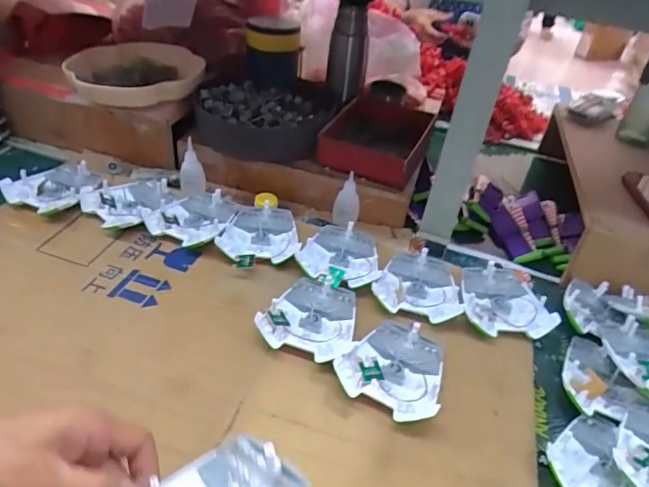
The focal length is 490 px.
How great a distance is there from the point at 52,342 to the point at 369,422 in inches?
12.49

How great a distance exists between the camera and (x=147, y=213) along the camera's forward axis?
61.7 centimetres

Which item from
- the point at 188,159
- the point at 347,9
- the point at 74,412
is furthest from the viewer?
the point at 347,9

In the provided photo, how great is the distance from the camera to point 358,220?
692 mm

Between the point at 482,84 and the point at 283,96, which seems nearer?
the point at 482,84

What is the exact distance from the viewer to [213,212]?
63.8 cm

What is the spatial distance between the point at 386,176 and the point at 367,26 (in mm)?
324

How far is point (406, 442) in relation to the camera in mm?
439

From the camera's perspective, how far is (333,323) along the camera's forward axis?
0.525 metres

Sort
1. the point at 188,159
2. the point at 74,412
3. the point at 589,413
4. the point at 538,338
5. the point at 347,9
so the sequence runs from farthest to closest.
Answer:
the point at 347,9 → the point at 188,159 → the point at 538,338 → the point at 589,413 → the point at 74,412

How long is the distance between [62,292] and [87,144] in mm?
292

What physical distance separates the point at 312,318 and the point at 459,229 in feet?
1.030

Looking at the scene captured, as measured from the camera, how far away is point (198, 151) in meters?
0.703

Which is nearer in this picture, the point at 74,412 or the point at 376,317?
the point at 74,412

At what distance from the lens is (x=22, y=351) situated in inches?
18.78

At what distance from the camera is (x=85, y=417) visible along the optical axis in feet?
1.034

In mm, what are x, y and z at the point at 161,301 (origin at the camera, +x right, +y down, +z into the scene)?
(-178, 63, 540)

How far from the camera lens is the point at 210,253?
0.593 m

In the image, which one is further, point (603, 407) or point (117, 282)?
point (117, 282)

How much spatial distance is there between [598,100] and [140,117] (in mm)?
771

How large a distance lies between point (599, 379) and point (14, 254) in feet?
2.143

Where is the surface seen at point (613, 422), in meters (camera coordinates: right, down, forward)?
(0.277, 0.171, 0.472)

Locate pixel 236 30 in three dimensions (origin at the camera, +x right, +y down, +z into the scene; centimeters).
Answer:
(-14.8, -35.7, 82.7)
